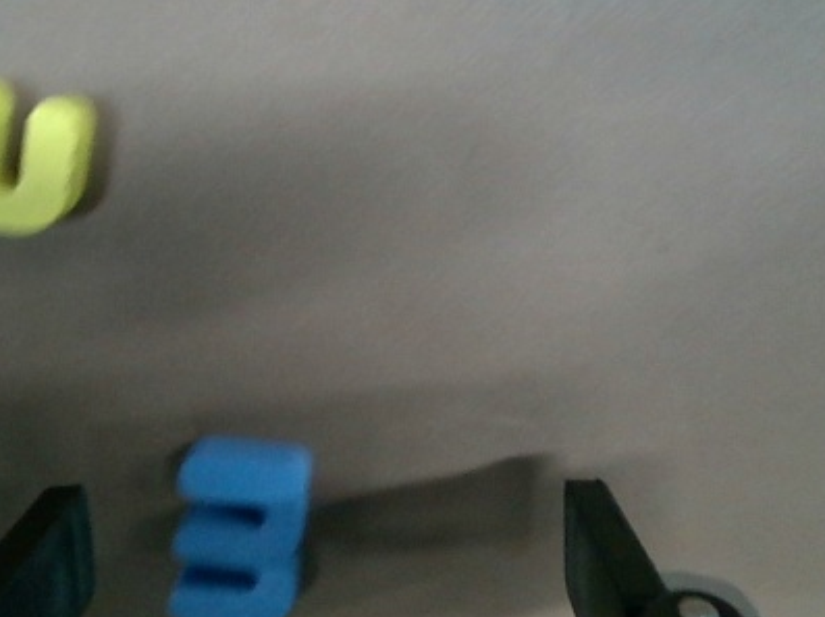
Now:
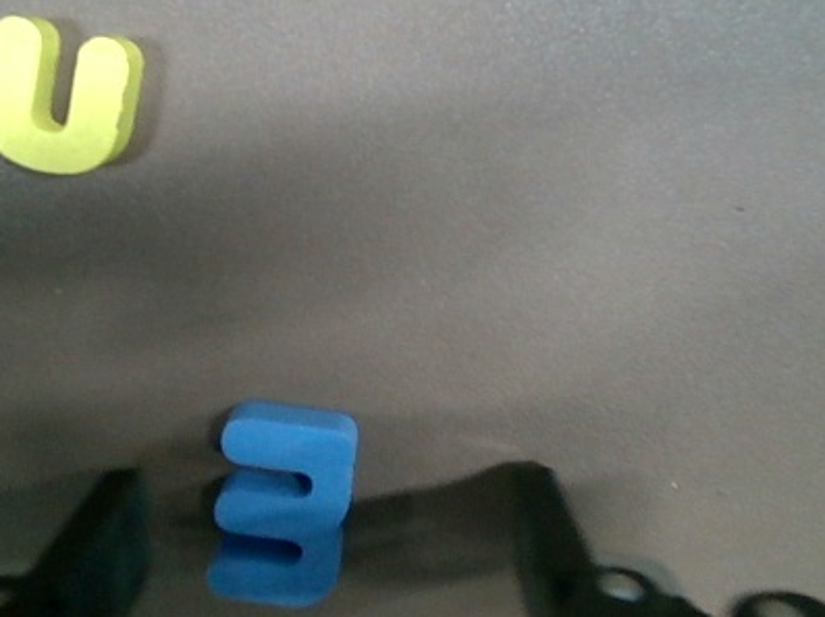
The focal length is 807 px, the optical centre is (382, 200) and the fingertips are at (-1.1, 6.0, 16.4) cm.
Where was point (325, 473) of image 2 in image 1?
[278, 508]
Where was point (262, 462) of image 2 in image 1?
[214, 500]
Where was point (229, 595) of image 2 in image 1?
out of view
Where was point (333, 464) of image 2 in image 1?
[286, 498]
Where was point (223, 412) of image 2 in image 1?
[182, 439]
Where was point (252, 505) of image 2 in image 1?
[204, 540]
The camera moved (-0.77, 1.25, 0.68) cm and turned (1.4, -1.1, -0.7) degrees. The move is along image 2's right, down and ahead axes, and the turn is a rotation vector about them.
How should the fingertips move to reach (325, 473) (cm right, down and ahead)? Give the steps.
In image 1: (278, 508)
Lens distortion: small
Corrected for the turn = (278, 508) rotated by (-1.4, 1.1, 0.7) degrees = (289, 529)
Parallax in y = 529 - 473 = 56 px
Pixels from centre = 529 - 200 = 329 px
Depth = (focal length * move down - pixels from centre * move ahead) / parallax = (807 * 1.25 - 329 * 0.68) / 56 = (1008.75 - 223.72) / 56 = 785.03 / 56 = 14.0 cm
Right of the camera = (x - centre x) * depth / focal length = (325 - 382) * 14.0 / 807 = -1.0 cm
Down from the camera = (y - centre y) * depth / focal length = (473 - 200) * 14.0 / 807 = 4.7 cm
Offset = (right, down, depth) - fingertips = (-1.0, 4.7, 14.0) - (-1.1, 6.0, 16.4) = (0.1, -1.3, -2.4) cm
Would closing now pinch that exact spot? maybe
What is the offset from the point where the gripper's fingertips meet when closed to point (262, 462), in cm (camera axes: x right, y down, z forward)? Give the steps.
In image 1: (214, 500)
Lens distortion: small
Corrected for the turn = (214, 500) rotated by (-1.4, 1.1, 0.7) degrees = (225, 519)
Parallax in y = 519 - 462 = 57 px
Pixels from centre = 519 - 200 = 319 px
Depth = (focal length * move down - pixels from centre * move ahead) / parallax = (807 * 1.25 - 319 * 0.68) / 57 = (1008.75 - 216.92) / 57 = 791.83 / 57 = 13.9 cm
Right of the camera = (x - centre x) * depth / focal length = (262 - 382) * 13.9 / 807 = -2.1 cm
Down from the camera = (y - centre y) * depth / focal length = (462 - 200) * 13.9 / 807 = 4.5 cm
Offset = (right, down, depth) - fingertips = (-2.1, 4.5, 13.9) - (-1.1, 6.0, 16.4) = (-1.0, -1.5, -2.5) cm
Would closing now pinch that exact spot? maybe
